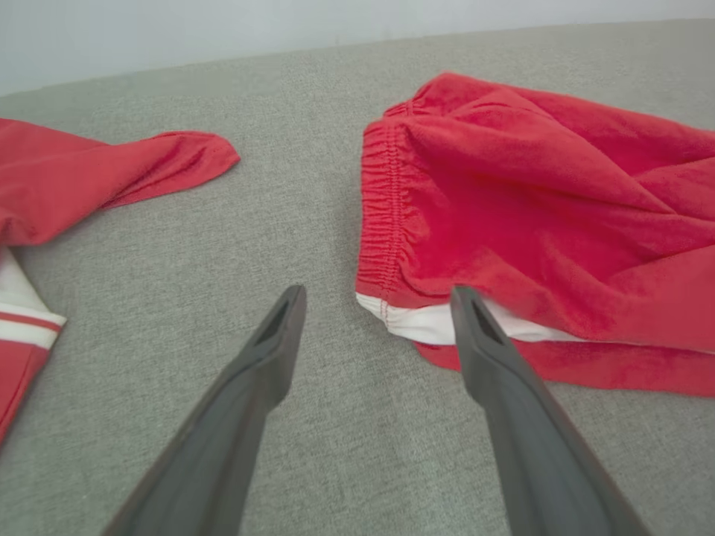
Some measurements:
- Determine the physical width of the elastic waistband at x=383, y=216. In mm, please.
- Around 16 millimeters, I'd say.
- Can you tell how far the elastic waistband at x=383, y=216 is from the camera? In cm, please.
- Roughly 14.9 centimeters from the viewpoint.
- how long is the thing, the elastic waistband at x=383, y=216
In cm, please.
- My estimate is 7.3 centimeters.
